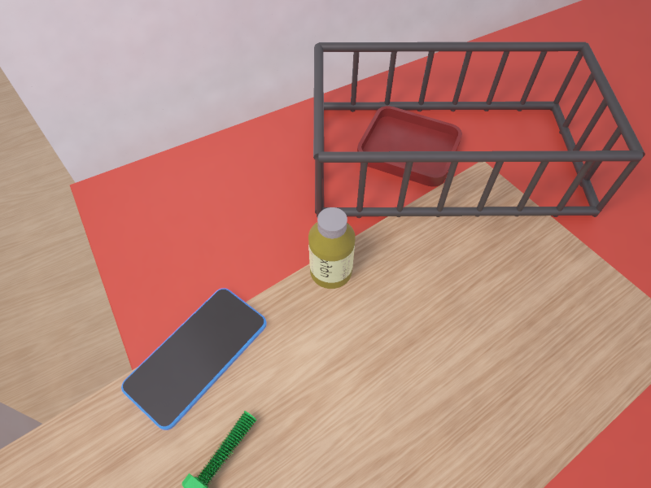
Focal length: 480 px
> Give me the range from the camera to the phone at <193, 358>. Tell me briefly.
Close to 0.505 m.
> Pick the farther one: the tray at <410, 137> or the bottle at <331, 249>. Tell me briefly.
The more distant is the tray.
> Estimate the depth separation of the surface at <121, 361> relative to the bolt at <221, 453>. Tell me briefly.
The gap is 0.925 m.
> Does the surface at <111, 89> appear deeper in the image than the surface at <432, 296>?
yep
